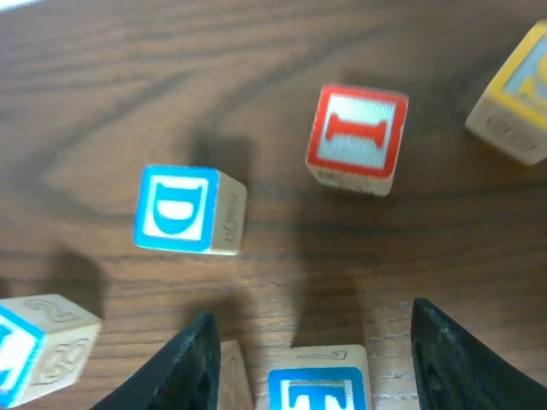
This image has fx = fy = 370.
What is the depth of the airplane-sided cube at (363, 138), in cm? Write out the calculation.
True size: about 2.9 cm
Edge pixels: (313, 129), (399, 146)
Size in the image = sqrt((399 - 313)^2 + (146 - 129)^2) = 88 px
Distance from the camera = focal length * true size / size in the image = 370 * 2.9 / 88 = 12.2 cm
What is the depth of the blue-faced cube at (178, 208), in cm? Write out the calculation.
True size: about 4.0 cm
Edge pixels: (138, 205), (244, 213)
Size in the image = sqrt((244 - 138)^2 + (213 - 205)^2) = 106 px
Distance from the camera = focal length * true size / size in the image = 370 * 4.0 / 106 = 14.0 cm
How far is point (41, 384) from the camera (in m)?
0.141
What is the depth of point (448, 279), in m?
0.139
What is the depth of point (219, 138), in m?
0.167
